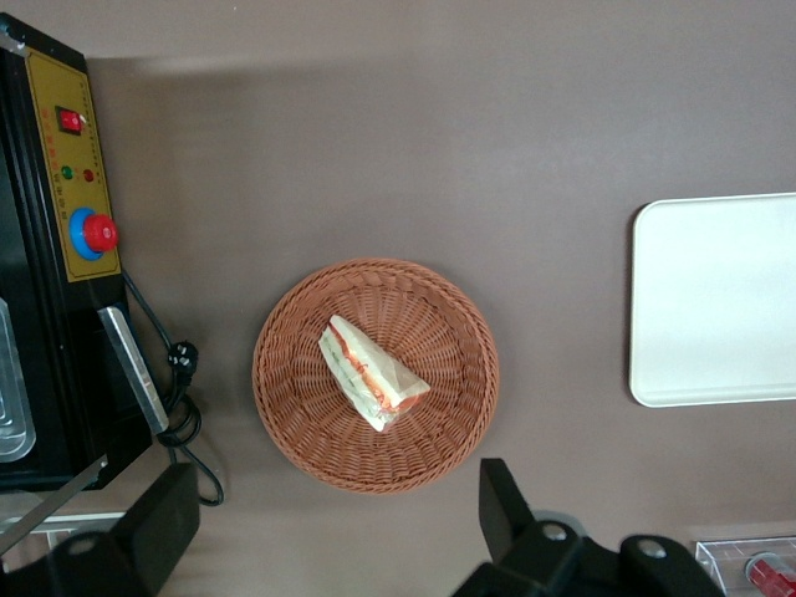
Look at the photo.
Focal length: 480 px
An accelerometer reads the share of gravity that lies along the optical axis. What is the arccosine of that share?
About 9°

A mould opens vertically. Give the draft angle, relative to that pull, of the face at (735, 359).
About 90°

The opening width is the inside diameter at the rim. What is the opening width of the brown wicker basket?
About 0.277 m

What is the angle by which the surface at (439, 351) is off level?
About 2°

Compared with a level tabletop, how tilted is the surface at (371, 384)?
About 39°

